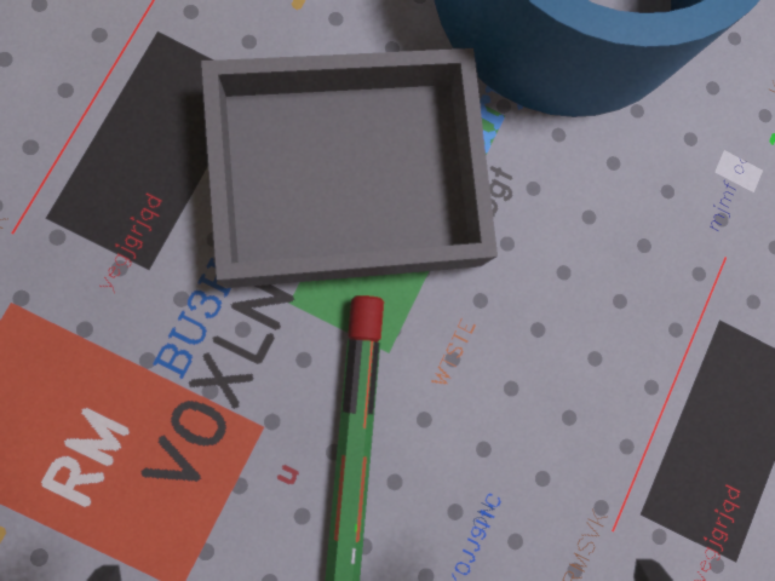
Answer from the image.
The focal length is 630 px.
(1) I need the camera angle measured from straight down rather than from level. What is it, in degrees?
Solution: Approximately 9 deg
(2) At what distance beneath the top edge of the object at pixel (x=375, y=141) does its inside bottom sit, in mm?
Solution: Approximately 16 millimeters
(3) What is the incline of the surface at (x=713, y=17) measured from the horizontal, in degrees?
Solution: Approximately 0 deg
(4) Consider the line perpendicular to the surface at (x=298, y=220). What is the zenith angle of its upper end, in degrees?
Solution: Approximately 0 deg
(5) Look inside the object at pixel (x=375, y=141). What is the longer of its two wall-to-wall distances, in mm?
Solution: Approximately 72 millimeters
